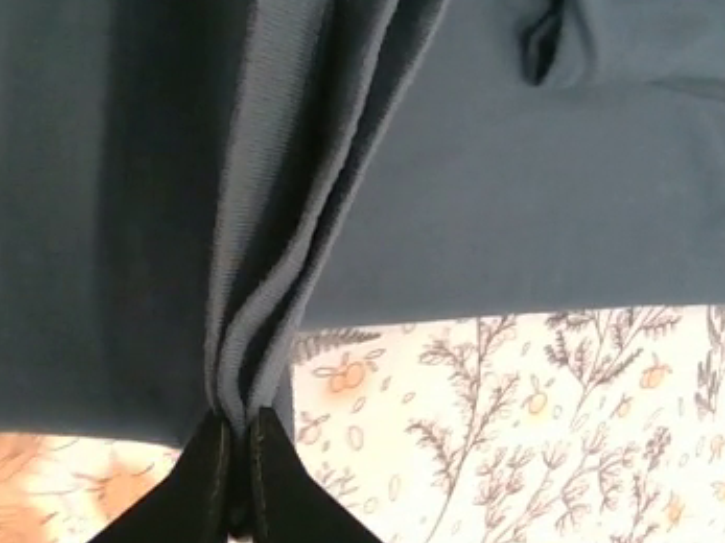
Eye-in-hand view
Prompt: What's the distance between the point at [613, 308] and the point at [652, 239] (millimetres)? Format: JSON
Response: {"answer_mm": 30}

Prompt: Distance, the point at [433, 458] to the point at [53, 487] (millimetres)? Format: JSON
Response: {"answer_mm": 144}

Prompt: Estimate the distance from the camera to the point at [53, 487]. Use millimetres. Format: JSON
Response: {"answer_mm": 225}

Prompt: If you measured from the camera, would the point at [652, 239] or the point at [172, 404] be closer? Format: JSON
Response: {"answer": "point at [172, 404]"}

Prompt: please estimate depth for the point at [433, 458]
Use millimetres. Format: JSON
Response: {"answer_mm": 310}

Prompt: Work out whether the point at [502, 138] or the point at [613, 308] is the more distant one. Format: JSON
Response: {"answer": "point at [613, 308]"}

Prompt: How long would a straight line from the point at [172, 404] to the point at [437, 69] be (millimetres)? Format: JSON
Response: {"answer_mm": 126}

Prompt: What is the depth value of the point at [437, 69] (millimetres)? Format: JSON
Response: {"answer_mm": 251}

